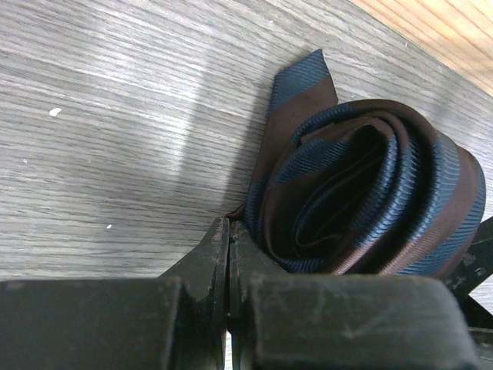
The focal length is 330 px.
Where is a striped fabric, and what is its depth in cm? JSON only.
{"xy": [366, 200], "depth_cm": 10.3}
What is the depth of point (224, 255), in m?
0.101
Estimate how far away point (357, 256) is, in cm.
10.3
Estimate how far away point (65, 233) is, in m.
0.120
